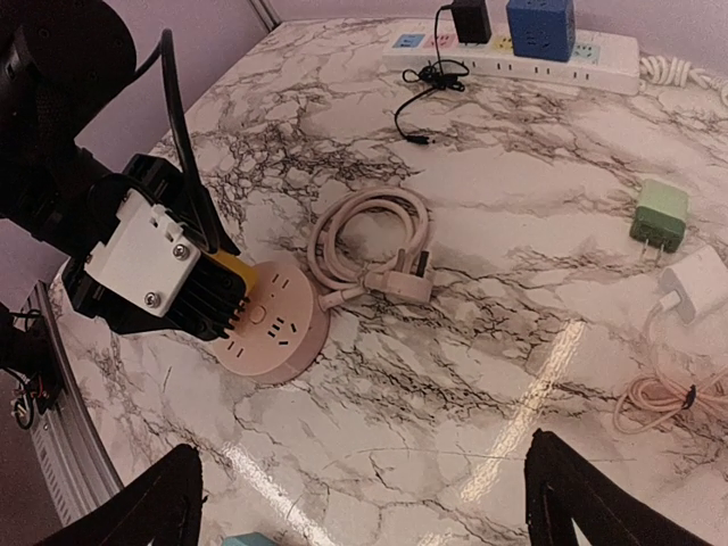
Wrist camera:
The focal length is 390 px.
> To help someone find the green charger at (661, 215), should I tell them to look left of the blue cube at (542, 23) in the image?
no
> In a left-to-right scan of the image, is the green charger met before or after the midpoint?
after
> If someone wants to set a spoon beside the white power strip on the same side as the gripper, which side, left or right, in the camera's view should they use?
left
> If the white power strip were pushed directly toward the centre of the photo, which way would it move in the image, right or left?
left
